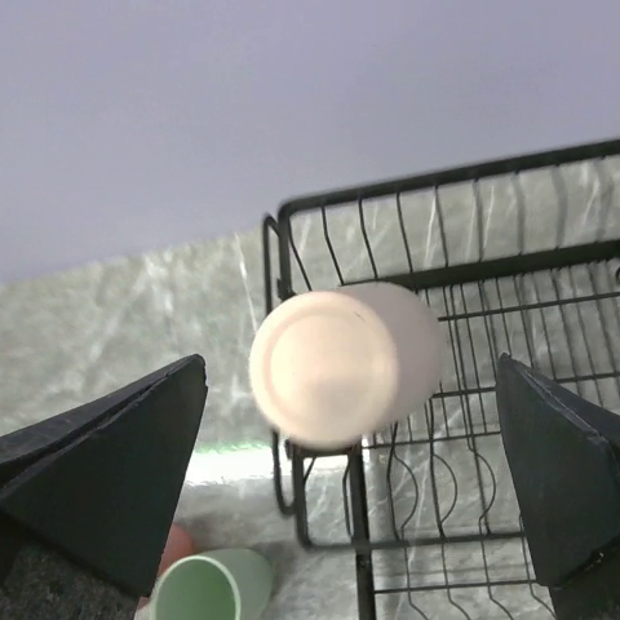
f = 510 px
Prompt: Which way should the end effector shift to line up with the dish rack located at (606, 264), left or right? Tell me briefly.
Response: To reach the dish rack located at (606, 264), the hand has to go right.

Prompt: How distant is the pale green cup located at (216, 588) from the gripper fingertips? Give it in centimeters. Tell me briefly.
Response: The distance separating the pale green cup located at (216, 588) from the fingertips is 41.5 cm.

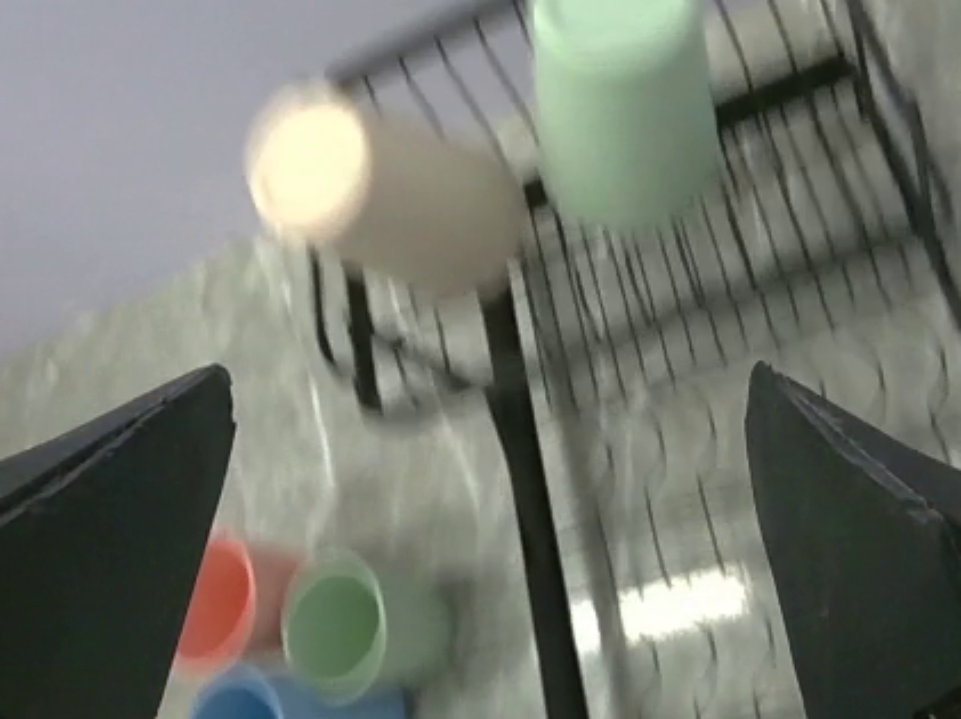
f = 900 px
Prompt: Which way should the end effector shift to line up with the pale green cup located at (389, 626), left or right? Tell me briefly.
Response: To reach the pale green cup located at (389, 626), the hand has to go left.

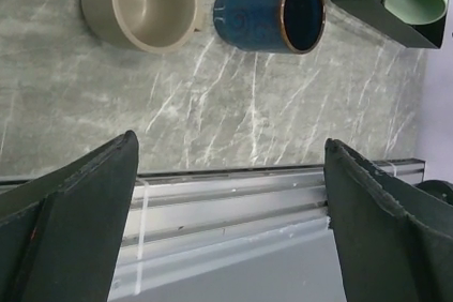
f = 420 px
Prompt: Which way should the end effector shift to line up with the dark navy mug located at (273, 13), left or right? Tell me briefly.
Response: To reach the dark navy mug located at (273, 13), the hand has to go right.

